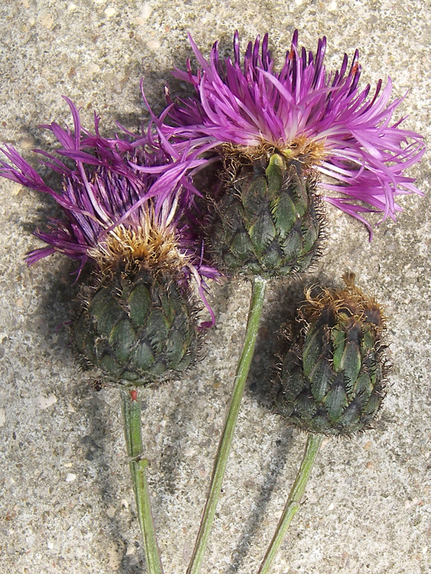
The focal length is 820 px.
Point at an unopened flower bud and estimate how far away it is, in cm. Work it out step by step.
Location: (335, 364)
Edges: (321, 431), (352, 274)
Size in the image = √((352 - 321)² + (431 - 274)²) = 160 px
Physical size ≈ 2.9 cm
Depth = focal length · physical size / size in the image = 820 · 2.9 / 160 = 14.9 cm
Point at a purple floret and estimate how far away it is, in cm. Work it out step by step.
Location: (303, 117)
Edges: (176, 72), (413, 163)
Size in the image = √((413 - 176)² + (163 - 72)²) = 254 px
Physical size ≈ 4.7 cm
Depth = focal length · physical size / size in the image = 820 · 4.7 / 254 = 15.2 cm
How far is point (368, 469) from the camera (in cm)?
17.6
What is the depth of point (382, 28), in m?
0.177
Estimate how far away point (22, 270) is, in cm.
17.4
